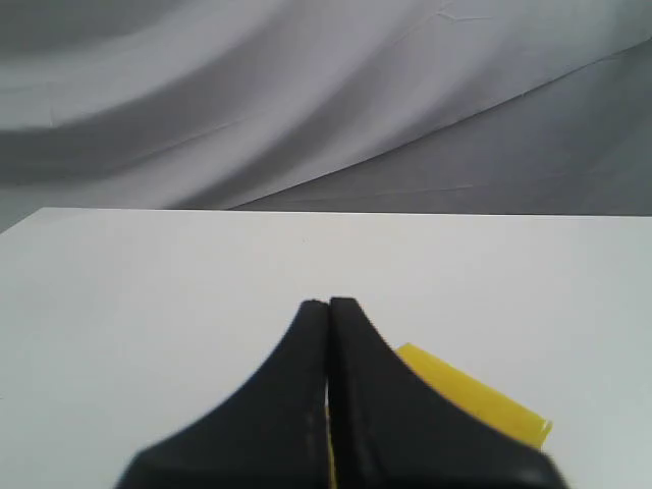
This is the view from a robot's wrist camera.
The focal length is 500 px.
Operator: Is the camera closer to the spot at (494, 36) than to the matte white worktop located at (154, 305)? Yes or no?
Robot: No.
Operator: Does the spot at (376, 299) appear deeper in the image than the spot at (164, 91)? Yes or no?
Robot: No.
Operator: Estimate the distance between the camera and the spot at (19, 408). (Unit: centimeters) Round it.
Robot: 30
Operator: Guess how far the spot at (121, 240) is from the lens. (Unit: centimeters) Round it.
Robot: 47
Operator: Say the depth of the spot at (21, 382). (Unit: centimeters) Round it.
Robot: 32
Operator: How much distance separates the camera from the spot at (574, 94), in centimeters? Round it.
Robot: 66
